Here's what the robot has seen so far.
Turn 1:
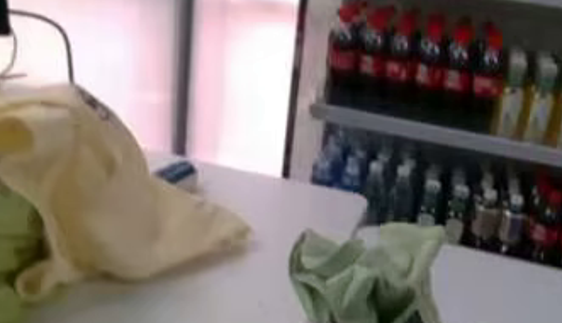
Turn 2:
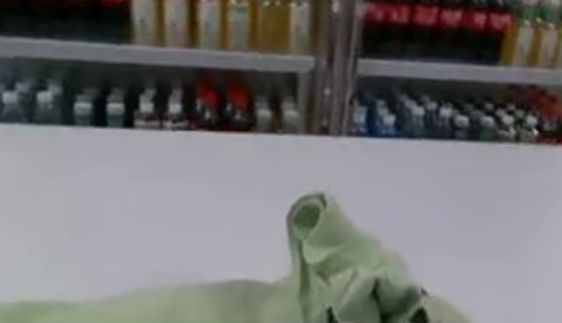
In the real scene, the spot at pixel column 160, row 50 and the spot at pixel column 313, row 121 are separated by 1.3 ft, point to point.
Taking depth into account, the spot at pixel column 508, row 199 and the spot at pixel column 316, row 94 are 3.0 ft apart.
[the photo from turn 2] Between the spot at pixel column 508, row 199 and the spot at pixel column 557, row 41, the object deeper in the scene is the spot at pixel column 557, row 41.
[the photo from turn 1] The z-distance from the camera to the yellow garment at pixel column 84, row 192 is 1.6 ft.
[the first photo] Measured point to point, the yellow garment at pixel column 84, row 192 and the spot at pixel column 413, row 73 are 3.4 ft apart.
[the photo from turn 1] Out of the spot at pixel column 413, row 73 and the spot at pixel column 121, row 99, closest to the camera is the spot at pixel column 413, row 73.
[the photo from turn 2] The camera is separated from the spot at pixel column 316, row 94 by 4.6 ft.
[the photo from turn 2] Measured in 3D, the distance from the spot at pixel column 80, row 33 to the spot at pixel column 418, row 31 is 2.7 ft.
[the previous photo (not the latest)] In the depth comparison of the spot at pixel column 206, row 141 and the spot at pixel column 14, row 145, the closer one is the spot at pixel column 14, row 145.
